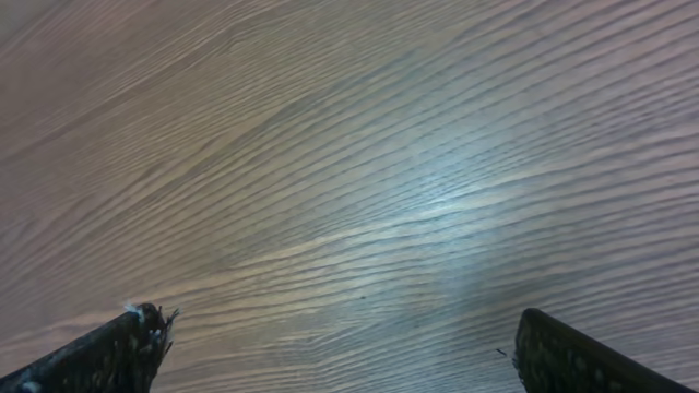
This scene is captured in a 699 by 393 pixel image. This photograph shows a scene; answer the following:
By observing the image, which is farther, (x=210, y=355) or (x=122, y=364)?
(x=210, y=355)

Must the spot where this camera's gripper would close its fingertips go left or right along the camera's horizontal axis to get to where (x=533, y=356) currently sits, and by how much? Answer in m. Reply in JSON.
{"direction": "right", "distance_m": 0.047}

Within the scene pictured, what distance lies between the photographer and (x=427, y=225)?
0.850ft

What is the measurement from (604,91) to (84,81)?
0.502 metres

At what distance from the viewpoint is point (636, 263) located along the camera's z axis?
0.216 meters

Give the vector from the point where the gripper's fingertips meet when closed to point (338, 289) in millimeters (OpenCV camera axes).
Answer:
(-6, 39, 180)

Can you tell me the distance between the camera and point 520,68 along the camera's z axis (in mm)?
251

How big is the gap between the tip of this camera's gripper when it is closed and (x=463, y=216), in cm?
17.8

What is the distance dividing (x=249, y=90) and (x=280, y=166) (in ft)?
0.266

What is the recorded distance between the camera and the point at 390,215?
0.881 ft

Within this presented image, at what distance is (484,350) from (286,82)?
262 mm

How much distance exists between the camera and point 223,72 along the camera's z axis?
33.7 centimetres

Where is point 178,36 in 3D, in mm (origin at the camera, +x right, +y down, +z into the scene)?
(-173, -162, 362)

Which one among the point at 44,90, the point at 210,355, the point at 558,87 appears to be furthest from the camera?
the point at 44,90

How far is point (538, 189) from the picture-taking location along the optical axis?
0.781 ft

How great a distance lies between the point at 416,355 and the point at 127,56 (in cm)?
41.3

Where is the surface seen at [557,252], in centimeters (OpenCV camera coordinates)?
(13.8, 3.8, 23.0)

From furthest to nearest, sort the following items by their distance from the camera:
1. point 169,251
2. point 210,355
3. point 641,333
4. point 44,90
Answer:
1. point 44,90
2. point 169,251
3. point 210,355
4. point 641,333

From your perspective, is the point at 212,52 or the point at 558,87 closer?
the point at 558,87

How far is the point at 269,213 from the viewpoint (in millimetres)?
302

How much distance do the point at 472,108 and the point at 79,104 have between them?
421 mm

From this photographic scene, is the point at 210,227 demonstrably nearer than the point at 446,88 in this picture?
No

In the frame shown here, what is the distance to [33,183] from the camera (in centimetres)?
40.8

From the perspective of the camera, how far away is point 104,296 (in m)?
0.351

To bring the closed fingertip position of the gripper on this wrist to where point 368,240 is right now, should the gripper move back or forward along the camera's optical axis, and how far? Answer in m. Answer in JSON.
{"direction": "forward", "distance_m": 0.177}

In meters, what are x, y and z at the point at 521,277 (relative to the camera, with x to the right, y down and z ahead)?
(0.117, 0.056, 0.235)

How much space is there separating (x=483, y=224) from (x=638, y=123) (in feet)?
0.376
